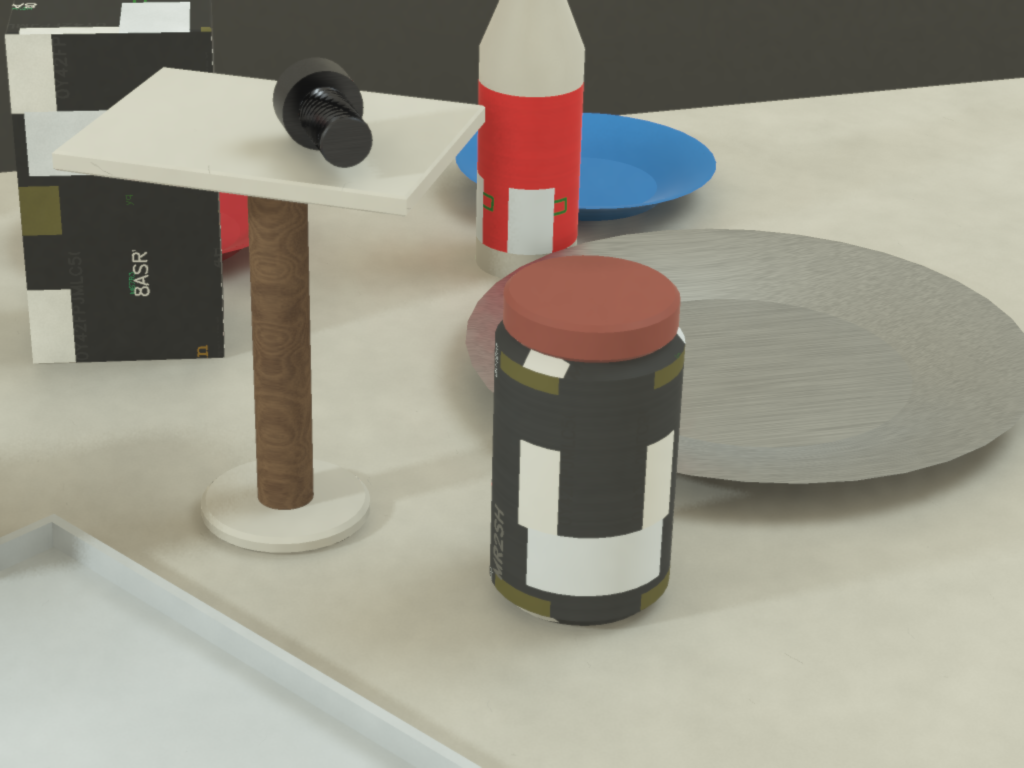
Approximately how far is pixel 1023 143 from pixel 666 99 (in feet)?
6.794

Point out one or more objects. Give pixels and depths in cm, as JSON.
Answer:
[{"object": "jar", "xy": [585, 438], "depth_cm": 79.5}, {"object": "box", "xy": [100, 231], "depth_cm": 99.8}]

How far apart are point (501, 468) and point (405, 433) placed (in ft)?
0.514

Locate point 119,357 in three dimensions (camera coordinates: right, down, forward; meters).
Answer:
(-0.186, -0.013, 1.029)

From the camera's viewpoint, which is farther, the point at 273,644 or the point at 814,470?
the point at 814,470

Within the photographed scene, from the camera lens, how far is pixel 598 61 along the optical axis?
3519mm

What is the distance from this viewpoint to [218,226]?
39.55 inches

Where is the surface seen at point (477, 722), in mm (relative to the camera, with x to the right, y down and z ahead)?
(-12, 122, 783)

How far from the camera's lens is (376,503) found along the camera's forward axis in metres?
0.919

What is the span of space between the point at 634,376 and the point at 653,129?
1.669ft

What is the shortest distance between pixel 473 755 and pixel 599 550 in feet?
0.320

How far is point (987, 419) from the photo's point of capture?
3.169 ft

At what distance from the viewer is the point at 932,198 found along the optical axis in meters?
1.237

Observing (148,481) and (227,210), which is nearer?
(148,481)

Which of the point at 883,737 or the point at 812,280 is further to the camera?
the point at 812,280

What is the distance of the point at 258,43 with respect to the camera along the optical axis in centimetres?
355.8

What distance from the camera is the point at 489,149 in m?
1.099

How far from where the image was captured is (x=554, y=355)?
78.7 cm
